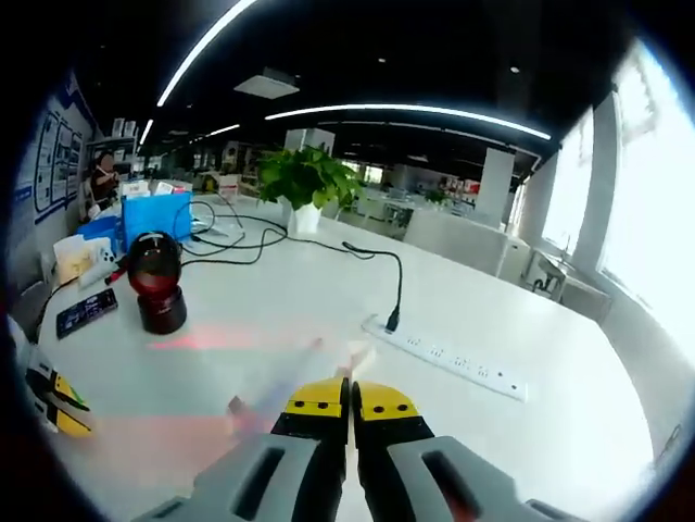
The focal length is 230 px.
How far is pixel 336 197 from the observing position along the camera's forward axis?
0.721 meters

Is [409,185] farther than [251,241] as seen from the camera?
Yes

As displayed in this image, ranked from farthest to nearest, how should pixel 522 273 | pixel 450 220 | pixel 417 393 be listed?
1. pixel 522 273
2. pixel 450 220
3. pixel 417 393

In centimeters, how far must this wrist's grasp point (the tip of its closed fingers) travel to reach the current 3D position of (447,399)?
18.7

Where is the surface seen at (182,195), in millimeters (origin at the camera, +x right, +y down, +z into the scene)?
(-491, -201, 475)

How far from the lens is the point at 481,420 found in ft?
0.680

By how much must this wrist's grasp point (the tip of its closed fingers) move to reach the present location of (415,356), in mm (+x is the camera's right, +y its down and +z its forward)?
(70, 75, 188)

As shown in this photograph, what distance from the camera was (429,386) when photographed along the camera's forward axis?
26.1cm

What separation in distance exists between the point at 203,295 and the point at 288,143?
5.715 m

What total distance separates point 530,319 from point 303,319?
56.0 cm

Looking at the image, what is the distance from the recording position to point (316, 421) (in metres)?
0.066

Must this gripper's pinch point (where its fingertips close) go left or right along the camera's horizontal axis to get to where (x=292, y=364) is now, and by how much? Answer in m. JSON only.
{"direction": "left", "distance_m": 0.095}

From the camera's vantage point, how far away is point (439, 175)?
487.2 cm

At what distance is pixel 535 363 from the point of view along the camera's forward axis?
311mm

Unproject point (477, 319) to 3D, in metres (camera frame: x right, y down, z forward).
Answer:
(0.254, 0.111, 0.446)

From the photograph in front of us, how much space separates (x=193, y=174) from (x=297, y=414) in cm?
660.5

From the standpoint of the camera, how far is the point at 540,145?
9.585 feet

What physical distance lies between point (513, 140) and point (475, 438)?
5.071 m

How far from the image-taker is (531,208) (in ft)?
12.269

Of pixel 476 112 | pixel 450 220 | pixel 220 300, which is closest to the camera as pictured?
pixel 220 300

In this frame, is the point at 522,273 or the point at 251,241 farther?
the point at 522,273

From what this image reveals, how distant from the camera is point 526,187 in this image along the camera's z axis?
4343 millimetres

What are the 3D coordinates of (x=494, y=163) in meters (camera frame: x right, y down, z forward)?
(2.961, -2.293, 4.070)

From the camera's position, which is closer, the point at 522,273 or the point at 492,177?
the point at 522,273

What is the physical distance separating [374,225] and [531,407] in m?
4.143

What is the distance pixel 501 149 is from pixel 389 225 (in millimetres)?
3149

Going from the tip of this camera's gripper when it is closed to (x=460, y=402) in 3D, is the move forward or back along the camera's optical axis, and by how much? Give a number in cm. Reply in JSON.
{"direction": "forward", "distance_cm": 10.8}
